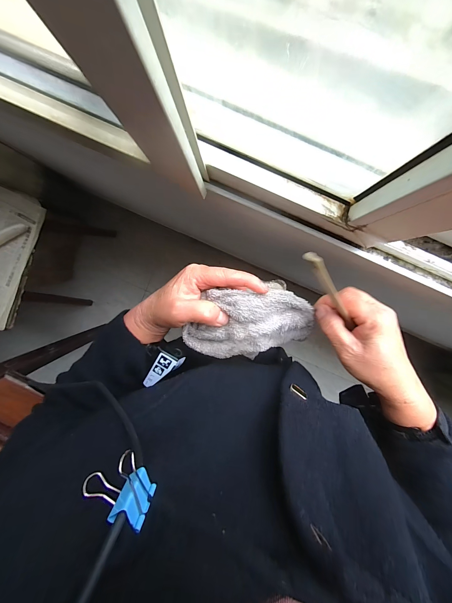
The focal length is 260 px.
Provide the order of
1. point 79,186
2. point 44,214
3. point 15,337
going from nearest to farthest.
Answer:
point 44,214, point 79,186, point 15,337

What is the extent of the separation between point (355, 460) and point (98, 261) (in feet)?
4.467

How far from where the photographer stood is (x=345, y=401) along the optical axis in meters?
0.322

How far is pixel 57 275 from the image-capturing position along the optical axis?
3.952ft

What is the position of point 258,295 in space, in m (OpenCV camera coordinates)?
(0.033, -0.006, 0.267)

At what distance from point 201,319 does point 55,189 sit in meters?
1.117

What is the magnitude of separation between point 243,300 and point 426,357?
1323 mm

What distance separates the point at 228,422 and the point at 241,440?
0.059 feet

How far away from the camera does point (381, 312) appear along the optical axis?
25.4 centimetres

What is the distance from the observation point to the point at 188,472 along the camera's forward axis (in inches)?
6.88

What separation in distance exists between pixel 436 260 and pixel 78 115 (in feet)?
1.388

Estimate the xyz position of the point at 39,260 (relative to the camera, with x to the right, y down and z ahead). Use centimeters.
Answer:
(-79.5, -17.4, 112.4)

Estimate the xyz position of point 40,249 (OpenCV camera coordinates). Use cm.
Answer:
(-78.0, -21.8, 111.2)

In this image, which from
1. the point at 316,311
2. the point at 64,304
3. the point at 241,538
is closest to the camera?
the point at 241,538

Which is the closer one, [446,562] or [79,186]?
[446,562]

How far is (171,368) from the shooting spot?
0.316 m

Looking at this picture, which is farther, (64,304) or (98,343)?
(64,304)

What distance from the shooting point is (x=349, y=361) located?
0.261 meters

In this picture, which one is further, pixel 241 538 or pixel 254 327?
pixel 254 327

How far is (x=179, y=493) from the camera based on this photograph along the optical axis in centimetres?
16.0

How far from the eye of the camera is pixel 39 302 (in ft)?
4.814

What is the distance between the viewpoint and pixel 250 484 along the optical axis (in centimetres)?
18.0

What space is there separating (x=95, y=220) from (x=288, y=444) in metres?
1.297
